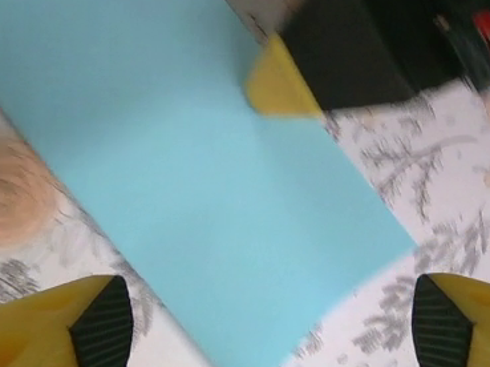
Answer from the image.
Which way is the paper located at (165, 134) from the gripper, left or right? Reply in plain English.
To bring the tool in line with the paper, nudge it left.
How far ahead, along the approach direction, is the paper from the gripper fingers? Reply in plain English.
The forward offset of the paper from the gripper's fingertips along the gripper's pointing direction is 12.7 cm.
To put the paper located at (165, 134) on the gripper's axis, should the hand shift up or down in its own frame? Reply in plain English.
For pointing at the paper located at (165, 134), the required vertical shift in the gripper's frame is down.
